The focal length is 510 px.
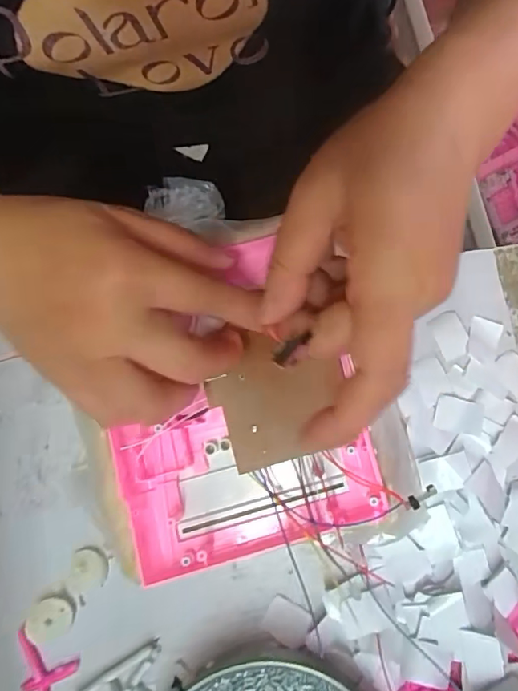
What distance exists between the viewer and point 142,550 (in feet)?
0.930

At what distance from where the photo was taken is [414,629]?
291 millimetres

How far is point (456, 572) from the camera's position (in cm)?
29.5

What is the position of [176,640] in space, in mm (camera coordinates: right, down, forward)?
(-44, 167, 319)

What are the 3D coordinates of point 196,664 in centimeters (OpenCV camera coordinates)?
(-3.2, 18.0, 31.7)

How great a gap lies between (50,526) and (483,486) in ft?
0.852

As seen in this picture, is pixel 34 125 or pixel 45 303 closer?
pixel 45 303

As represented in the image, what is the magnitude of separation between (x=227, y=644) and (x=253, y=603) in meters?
0.026

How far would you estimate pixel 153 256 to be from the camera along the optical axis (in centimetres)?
23.8

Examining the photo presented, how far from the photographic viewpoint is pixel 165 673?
318 millimetres

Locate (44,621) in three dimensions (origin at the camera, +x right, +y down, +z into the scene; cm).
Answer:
(-11.6, 15.3, 32.3)

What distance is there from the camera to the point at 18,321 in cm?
23.9

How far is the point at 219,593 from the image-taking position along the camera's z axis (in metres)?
0.318

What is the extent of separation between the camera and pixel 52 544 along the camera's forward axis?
1.093 ft

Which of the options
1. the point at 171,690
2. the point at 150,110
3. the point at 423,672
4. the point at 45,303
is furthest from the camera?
the point at 150,110

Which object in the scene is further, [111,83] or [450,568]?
[450,568]

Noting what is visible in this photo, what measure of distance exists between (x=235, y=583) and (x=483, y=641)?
5.64 inches

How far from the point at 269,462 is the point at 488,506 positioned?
0.448 feet

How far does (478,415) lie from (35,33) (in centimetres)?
29.5

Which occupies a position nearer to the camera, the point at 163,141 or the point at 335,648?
the point at 335,648

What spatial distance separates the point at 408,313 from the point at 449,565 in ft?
0.646

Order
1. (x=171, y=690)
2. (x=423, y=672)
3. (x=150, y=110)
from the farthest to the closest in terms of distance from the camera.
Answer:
(x=150, y=110)
(x=171, y=690)
(x=423, y=672)

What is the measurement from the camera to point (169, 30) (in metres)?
0.213
